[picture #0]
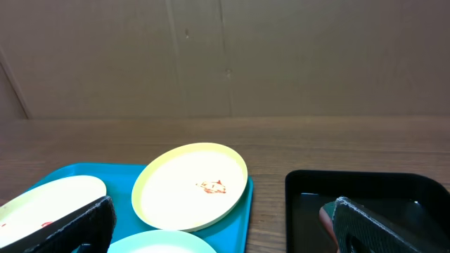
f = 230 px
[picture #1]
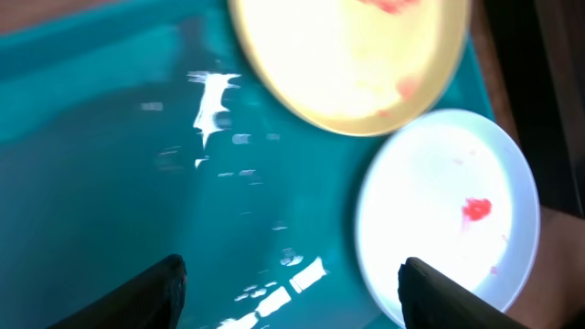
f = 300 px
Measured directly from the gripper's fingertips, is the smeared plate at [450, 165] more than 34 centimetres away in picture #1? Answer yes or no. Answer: no
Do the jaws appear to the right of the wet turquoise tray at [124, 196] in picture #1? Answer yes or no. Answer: yes
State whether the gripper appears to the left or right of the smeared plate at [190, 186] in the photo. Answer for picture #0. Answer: right
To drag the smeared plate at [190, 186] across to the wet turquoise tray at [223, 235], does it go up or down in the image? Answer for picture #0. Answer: down
